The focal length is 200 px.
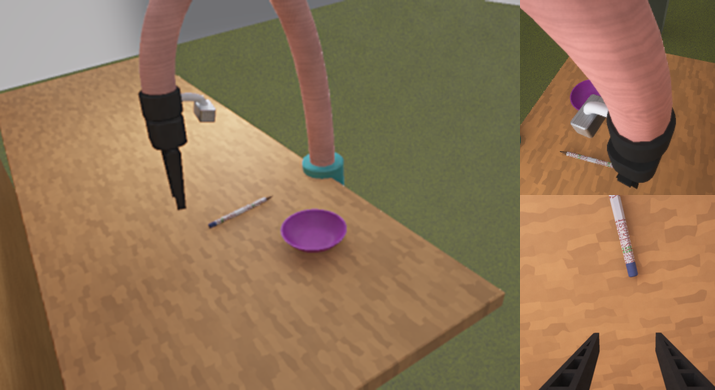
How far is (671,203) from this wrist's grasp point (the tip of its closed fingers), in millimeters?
143

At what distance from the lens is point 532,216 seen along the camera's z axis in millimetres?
202

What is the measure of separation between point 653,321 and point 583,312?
8.1 centimetres

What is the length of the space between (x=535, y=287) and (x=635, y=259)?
0.374 feet

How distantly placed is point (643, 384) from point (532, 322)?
0.155m

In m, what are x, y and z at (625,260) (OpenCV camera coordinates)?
(0.008, -0.033, 0.206)

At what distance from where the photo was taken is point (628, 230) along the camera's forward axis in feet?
0.667

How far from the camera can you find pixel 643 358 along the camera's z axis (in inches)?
9.36

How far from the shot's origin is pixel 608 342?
0.766 ft

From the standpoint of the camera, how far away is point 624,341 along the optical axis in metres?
0.233

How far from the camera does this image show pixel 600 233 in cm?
20.5

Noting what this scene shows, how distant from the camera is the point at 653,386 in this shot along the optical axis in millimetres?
247

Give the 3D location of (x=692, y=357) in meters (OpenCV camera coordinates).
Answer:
(0.091, 0.079, 0.236)

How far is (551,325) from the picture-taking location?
23.0cm

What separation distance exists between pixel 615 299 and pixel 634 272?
0.128 ft

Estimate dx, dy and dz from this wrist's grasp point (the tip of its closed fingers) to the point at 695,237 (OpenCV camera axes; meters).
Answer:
(0.074, -0.097, 0.048)

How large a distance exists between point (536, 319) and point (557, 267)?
0.218 ft

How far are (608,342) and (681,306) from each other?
0.094m

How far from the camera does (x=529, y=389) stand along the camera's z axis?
0.250 meters

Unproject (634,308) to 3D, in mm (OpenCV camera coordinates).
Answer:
(19, 18, 223)
